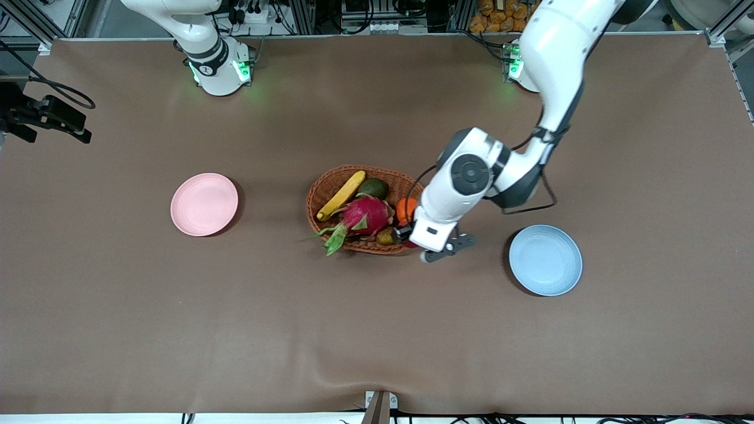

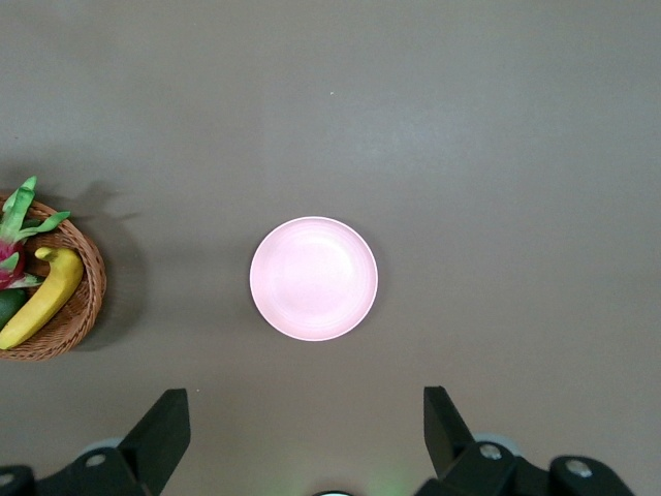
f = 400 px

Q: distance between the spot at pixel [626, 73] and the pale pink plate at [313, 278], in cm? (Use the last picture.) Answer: 56.4 centimeters
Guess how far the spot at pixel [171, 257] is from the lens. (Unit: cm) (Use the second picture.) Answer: 63.4 centimeters
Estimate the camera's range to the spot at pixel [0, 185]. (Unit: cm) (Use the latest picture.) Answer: 61.4 centimeters
